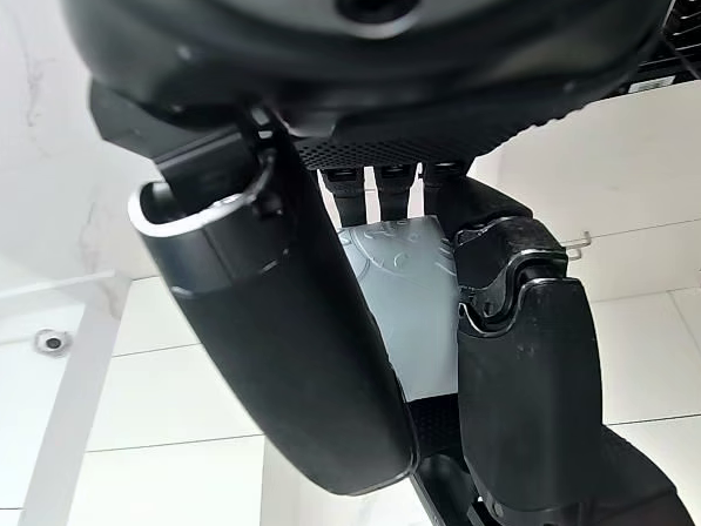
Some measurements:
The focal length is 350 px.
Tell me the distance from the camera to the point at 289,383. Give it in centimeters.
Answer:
Roughly 7.0 cm.
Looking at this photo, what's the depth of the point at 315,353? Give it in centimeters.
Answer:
6.9 cm.
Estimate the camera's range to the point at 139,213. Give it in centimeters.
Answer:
5.9 cm or so.
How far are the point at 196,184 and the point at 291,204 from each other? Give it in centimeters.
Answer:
Looks like 1.5 cm.
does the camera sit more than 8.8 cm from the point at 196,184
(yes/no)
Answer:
No.
